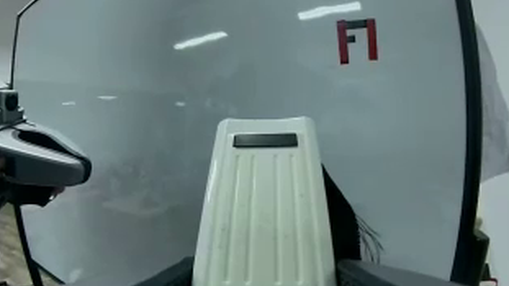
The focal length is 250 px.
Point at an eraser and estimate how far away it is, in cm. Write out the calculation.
Location: (262, 239)
Opposite edges: (197, 243), (333, 243)
Size in pixels = 333 − 197 = 136 px
True size ≈ 5.3 cm
Depth = focal length × true size ÷ size in pixels = 250 × 5.3 ÷ 136 = 9.7 cm
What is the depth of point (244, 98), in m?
0.340
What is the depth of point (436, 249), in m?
0.265
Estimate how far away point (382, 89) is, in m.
0.280
